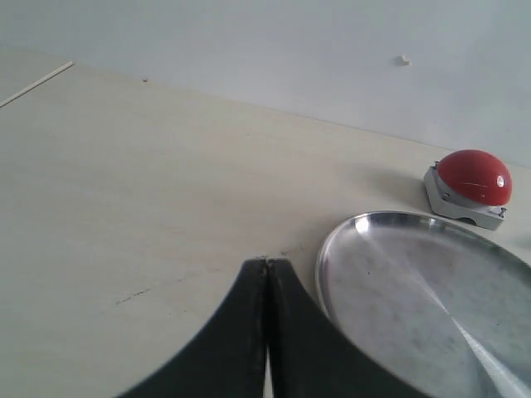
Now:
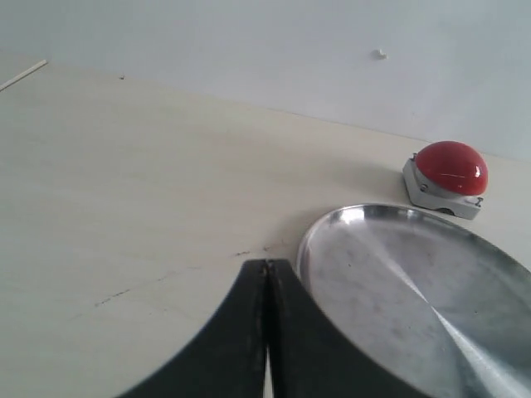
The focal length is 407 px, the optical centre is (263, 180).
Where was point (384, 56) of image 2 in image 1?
[407, 62]
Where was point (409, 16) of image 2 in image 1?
[434, 22]
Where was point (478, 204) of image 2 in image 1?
[501, 214]
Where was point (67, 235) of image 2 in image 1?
[90, 233]
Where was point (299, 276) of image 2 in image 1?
[318, 282]
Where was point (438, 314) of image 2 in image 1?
[459, 326]
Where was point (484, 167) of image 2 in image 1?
[508, 177]
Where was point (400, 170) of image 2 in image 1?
[421, 178]
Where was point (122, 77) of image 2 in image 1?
[145, 80]
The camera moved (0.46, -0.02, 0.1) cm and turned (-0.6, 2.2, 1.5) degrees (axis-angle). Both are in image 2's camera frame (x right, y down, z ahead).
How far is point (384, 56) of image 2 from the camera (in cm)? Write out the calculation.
Same point in image 1: (407, 62)
Lens distortion: small
Corrected for the turn = (407, 62) rotated by (0.6, -2.2, -1.5) degrees = (387, 55)
Parallax in x = 387 − 384 = 3 px, too small to triangulate
Depth by eye ≈ 60.7 cm
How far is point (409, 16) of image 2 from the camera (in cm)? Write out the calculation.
Same point in image 1: (434, 22)
Lens distortion: small
Corrected for the turn = (434, 22) rotated by (0.6, -2.2, -1.5) degrees = (412, 15)
Parallax in x = 412 − 409 = 3 px, too small to triangulate
Depth by eye ≈ 56.9 cm
